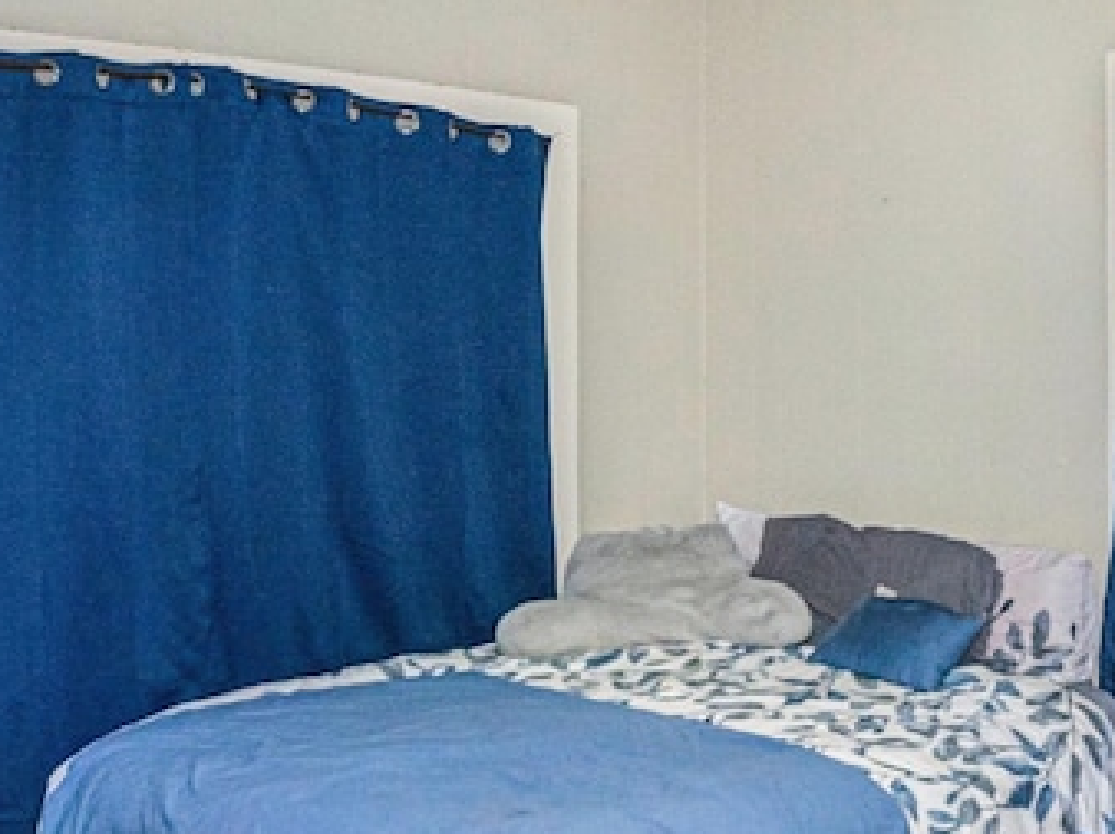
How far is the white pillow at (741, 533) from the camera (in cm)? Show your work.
Endpoints: (714, 509), (766, 524)
Actual span ≈ 14.5 cm
Span in the image = √((766 - 714)² + (524 - 509)²) = 54 px
Focal length ≈ 1610 px
Distance from the camera = focal length × actual span / span in the image = 1610 × 14.5 / 54 = 432.3 cm
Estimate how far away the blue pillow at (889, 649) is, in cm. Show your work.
Endpoints: (811, 656), (986, 618)
Actual span ≈ 40.8 cm
Span in the image = √((986 - 811)² + (656 - 618)²) = 179 px
Distance from the camera = focal length × actual span / span in the image = 1610 × 40.8 / 179 = 367.0 cm
